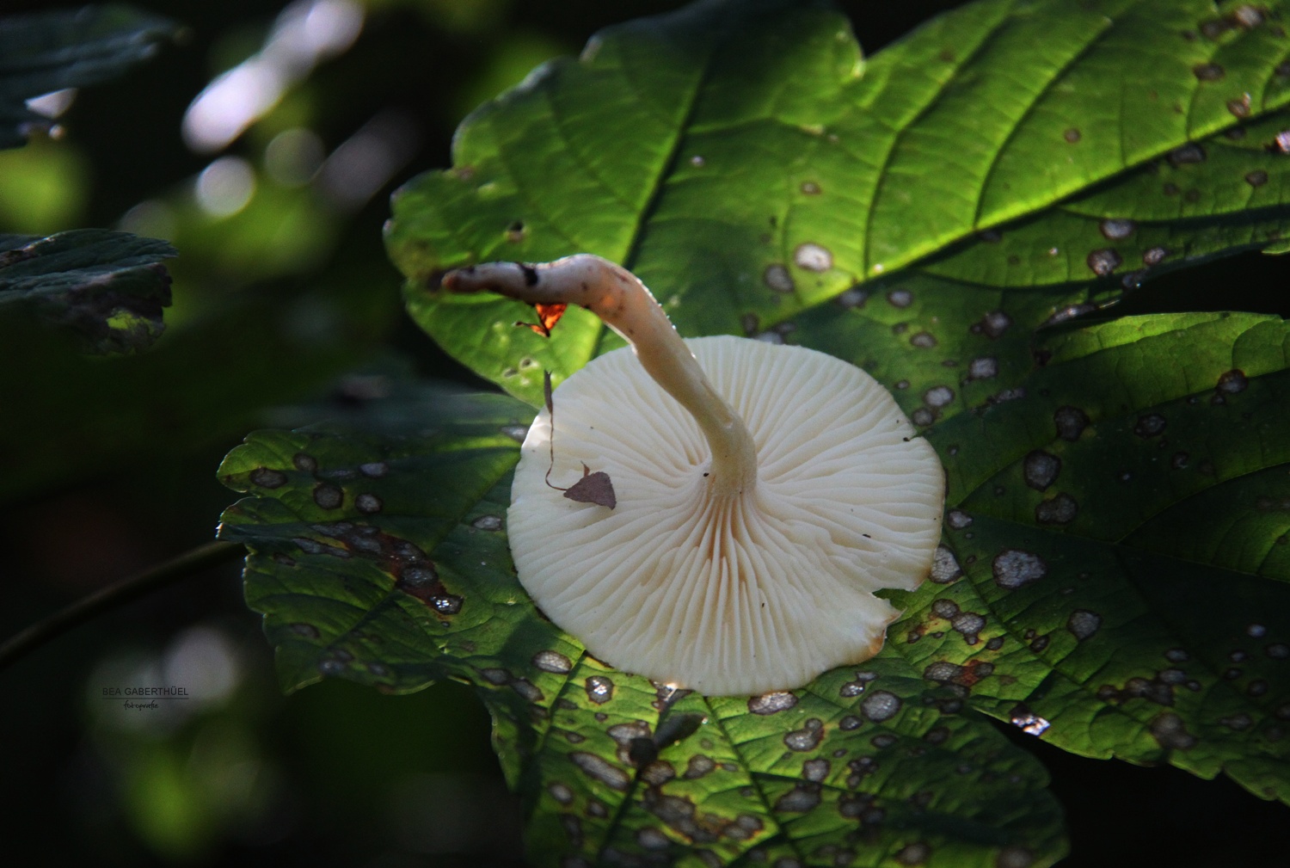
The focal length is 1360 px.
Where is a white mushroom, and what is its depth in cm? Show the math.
Location: (715, 498)
Edge pixels: (444, 286), (893, 618)
Size in the image = sqrt((893 - 444)^2 + (618 - 286)^2) = 558 px
Real size: about 5.9 cm
Depth = focal length * real size / size in the image = 1360 * 5.9 / 558 = 14.4 cm
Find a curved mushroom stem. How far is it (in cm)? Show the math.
Location: (639, 333)
Edge pixels: (487, 263), (755, 446)
Size in the image = sqrt((755 - 487)^2 + (446 - 263)^2) = 325 px
Real size: about 3.1 cm
Depth = focal length * real size / size in the image = 1360 * 3.1 / 325 = 13.0 cm
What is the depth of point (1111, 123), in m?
0.159
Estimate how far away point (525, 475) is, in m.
0.149
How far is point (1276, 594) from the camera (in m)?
0.133
